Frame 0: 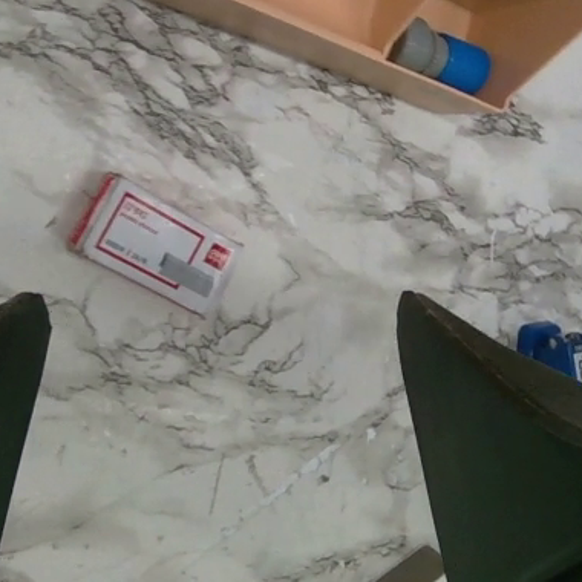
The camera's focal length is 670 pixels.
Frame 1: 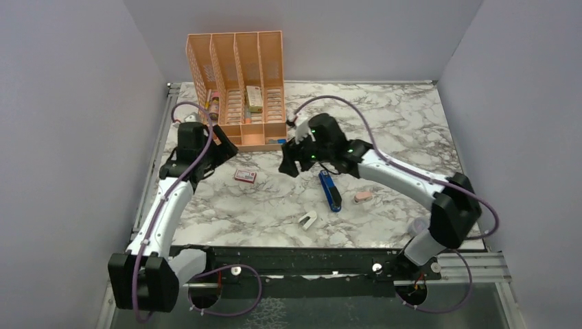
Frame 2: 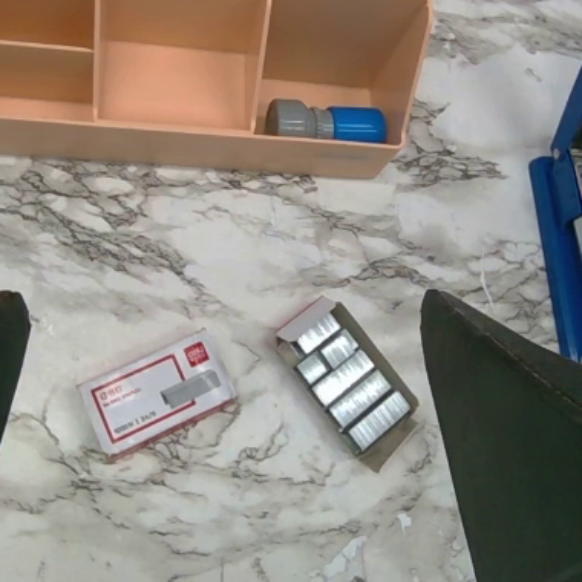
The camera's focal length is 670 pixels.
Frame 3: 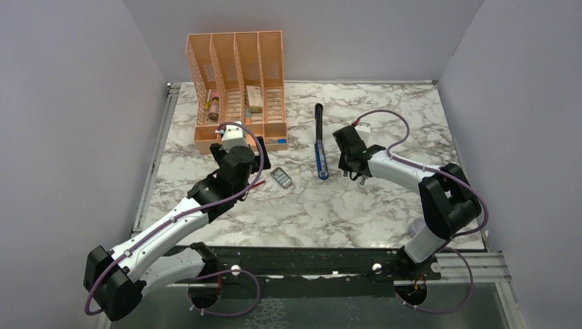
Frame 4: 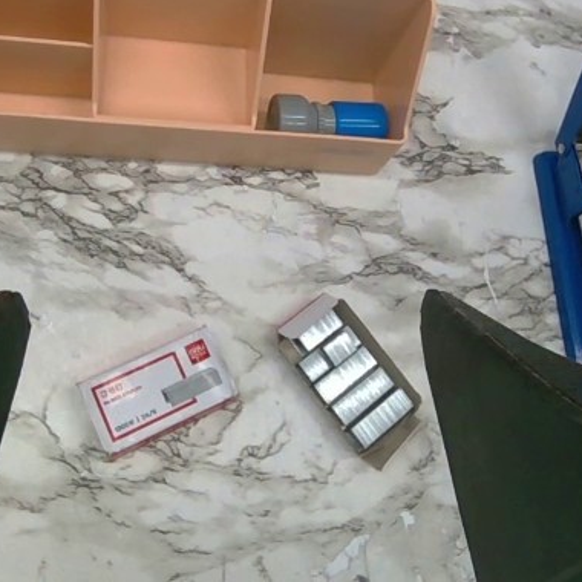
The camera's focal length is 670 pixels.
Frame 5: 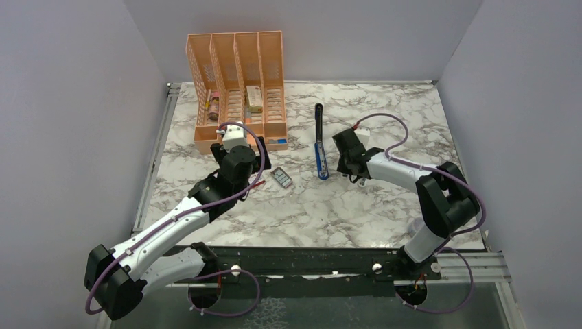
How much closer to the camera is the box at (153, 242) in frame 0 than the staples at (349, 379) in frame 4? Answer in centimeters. 5.3 cm
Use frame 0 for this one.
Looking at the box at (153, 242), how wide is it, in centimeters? 3.5 cm
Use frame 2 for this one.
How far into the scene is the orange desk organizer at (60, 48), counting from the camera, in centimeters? 32.0 cm
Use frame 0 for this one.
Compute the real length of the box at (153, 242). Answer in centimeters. 7.0 cm
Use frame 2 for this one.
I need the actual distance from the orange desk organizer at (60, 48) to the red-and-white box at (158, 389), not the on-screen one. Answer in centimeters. 17.1 cm
